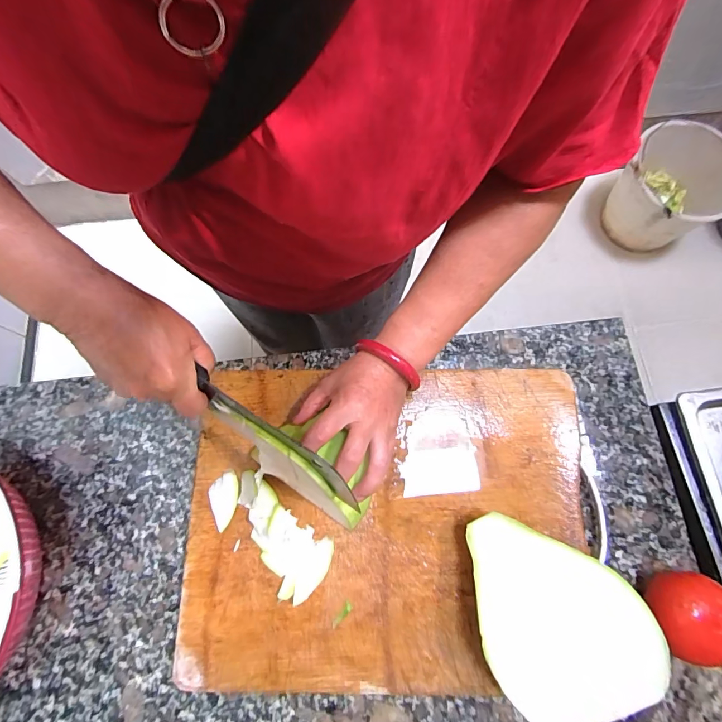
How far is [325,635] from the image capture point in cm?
37.0

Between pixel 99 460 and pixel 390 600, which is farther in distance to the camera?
pixel 99 460

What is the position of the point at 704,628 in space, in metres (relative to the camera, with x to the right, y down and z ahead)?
(0.287, 0.223, 0.338)

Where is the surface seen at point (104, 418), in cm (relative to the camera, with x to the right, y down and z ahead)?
(-28.7, 6.5, 45.2)

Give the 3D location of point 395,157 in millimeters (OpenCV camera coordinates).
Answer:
(18, -108, 214)

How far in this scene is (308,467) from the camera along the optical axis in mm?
306

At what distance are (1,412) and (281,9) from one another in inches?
20.33

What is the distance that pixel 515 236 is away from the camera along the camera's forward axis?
0.335 metres

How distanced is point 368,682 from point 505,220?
415 millimetres

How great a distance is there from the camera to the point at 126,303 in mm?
274

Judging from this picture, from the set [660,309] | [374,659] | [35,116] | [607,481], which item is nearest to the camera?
[35,116]

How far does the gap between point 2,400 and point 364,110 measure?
1.702 ft

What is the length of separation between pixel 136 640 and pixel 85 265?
356mm

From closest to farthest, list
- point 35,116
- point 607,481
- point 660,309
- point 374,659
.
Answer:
point 35,116
point 374,659
point 607,481
point 660,309

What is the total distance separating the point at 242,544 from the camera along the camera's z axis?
39.3cm

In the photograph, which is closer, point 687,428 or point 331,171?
point 331,171

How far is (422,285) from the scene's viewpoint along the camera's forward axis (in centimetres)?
37.2

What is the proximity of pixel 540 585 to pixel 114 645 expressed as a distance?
39.7cm

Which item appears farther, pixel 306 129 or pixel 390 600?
pixel 390 600

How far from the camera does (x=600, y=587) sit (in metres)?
0.315

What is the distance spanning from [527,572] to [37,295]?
16.23 inches

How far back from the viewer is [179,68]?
0.176 meters

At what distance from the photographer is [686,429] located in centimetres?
44.1
